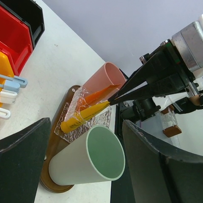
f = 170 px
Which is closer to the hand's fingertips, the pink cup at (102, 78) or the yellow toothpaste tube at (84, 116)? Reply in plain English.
The yellow toothpaste tube is closer.
